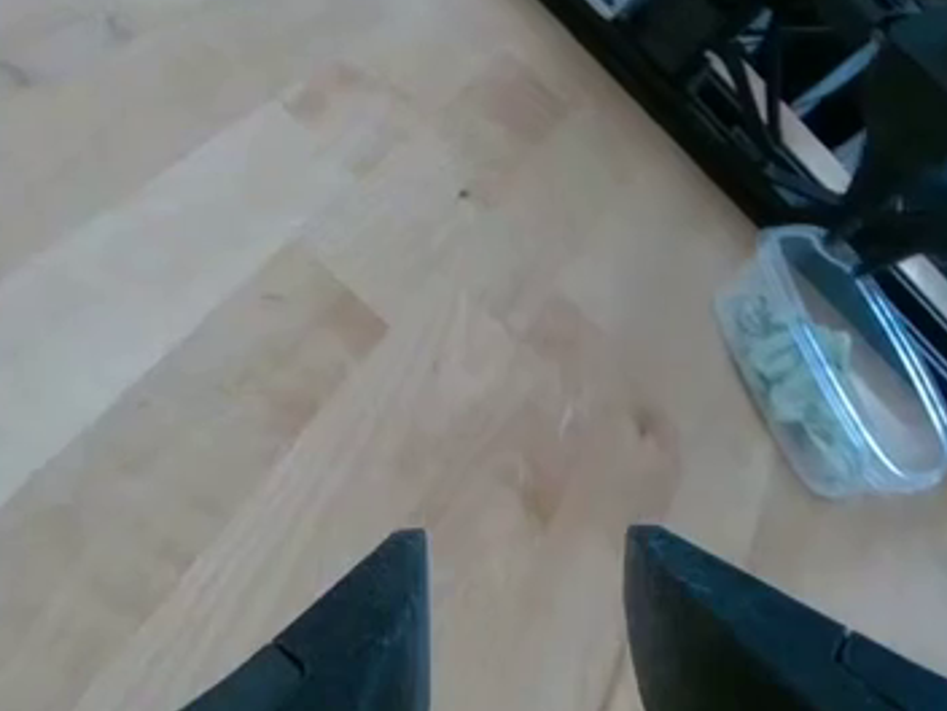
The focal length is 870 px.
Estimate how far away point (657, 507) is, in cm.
36.4
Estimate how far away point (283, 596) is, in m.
0.25
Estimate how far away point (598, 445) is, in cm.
36.1
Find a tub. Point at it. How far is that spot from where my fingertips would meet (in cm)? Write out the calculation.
Where the fingertips would meet: at (521, 554), depth ≈ 11.0 cm
Tub: at (838, 394), depth ≈ 41.1 cm
Ahead = object depth - fingertip depth = 41.1 - 11.0 = 30.1 cm
Right of the fingertips ≈ 17.8 cm
Down from the fingertips ≈ -2.3 cm
Distance = √(ahead² + right² + down²) = √(30.1² + 17.8² + (-2.3)²) = 35.0 cm
